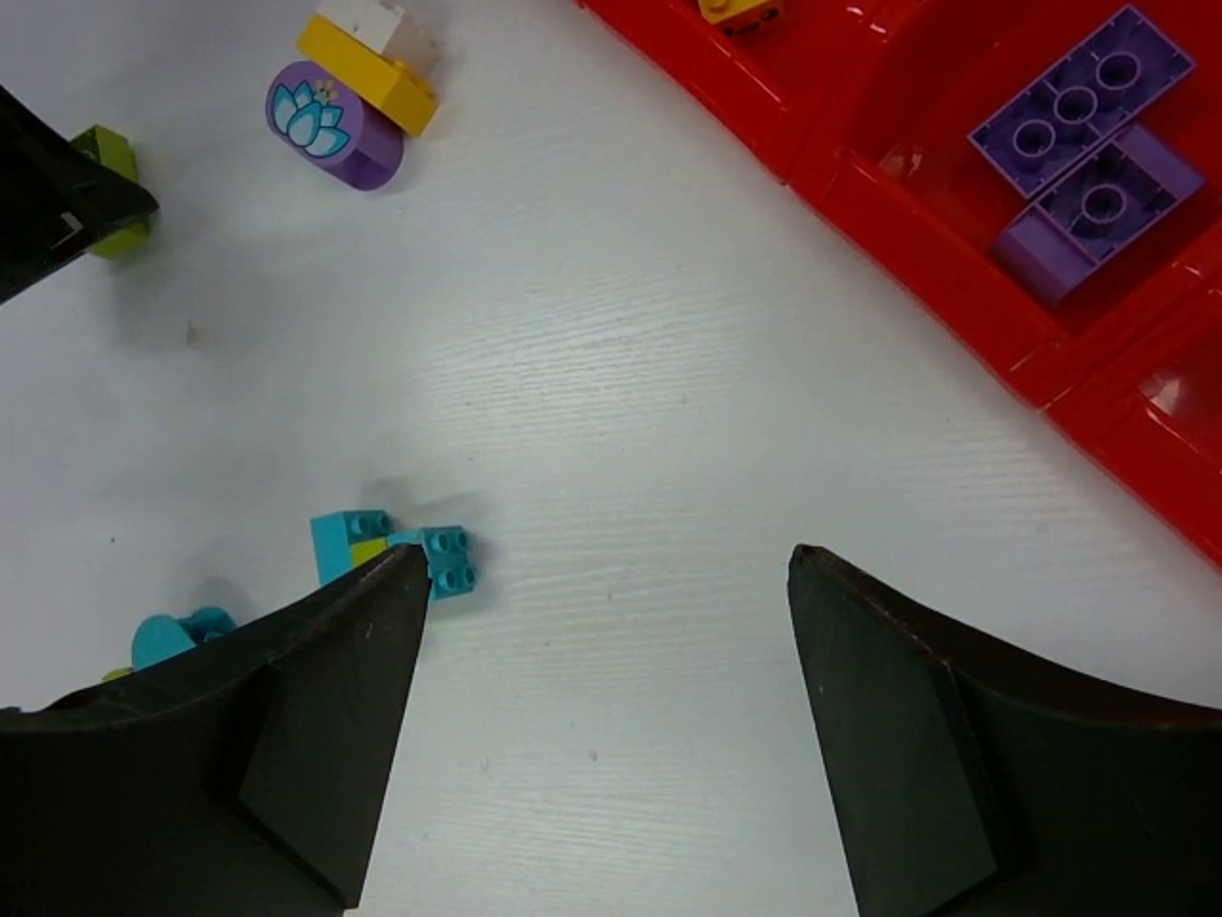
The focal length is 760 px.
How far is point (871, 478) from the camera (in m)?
0.290
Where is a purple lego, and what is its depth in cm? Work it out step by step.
Location: (1127, 65)
Endpoints: (1054, 67), (1108, 134)
Size in the image = sqrt((1108 - 1054)^2 + (134 - 67)^2) = 86 px
Actual size: about 2.9 cm
Distance = focal length * actual size / size in the image = 760 * 2.9 / 86 = 25.6 cm
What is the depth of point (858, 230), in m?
0.264
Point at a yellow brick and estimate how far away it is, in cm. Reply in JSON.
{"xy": [388, 85], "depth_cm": 33.6}
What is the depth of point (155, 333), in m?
0.417
